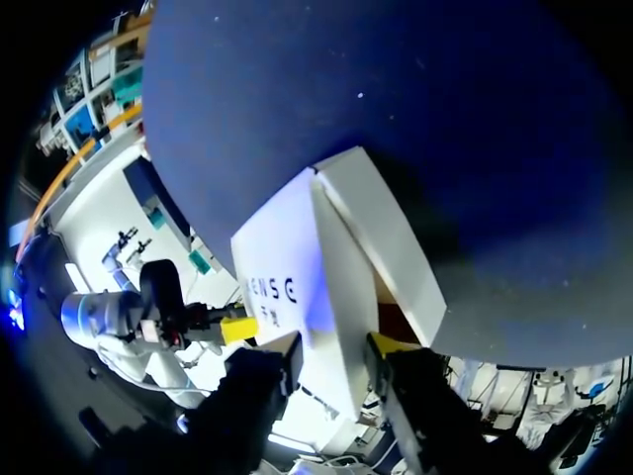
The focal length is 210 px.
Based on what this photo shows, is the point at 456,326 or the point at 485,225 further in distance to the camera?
the point at 456,326

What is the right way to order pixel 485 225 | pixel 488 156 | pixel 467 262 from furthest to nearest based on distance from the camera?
pixel 467 262 → pixel 485 225 → pixel 488 156

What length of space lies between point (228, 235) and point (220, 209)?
74mm

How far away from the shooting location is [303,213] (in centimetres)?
9.3

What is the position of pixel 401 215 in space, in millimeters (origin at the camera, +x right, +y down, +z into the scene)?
(39, -21, 109)

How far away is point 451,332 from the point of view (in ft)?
0.55

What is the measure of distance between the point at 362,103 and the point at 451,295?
14.3 centimetres

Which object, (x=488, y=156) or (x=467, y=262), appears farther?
(x=467, y=262)

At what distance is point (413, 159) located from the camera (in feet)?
0.30

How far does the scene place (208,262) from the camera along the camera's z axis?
245.8cm

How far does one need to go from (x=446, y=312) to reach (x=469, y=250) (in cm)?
7.4

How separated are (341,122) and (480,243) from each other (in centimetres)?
10.4

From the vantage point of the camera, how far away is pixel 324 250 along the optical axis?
92 millimetres

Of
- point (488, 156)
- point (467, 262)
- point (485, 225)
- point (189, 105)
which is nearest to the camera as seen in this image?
point (488, 156)

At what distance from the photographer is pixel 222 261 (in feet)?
2.04

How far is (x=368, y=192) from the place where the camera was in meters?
0.10

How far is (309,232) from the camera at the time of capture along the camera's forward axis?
0.306 feet

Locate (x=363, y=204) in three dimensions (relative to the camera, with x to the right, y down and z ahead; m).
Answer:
(0.015, -0.022, 0.092)

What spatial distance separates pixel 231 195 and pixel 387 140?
8.64 inches

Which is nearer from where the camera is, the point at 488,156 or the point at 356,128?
the point at 488,156

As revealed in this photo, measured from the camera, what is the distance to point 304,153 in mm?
131

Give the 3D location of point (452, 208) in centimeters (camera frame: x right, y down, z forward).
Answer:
(6.5, -2.4, 9.6)

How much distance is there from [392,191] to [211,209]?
1.147ft
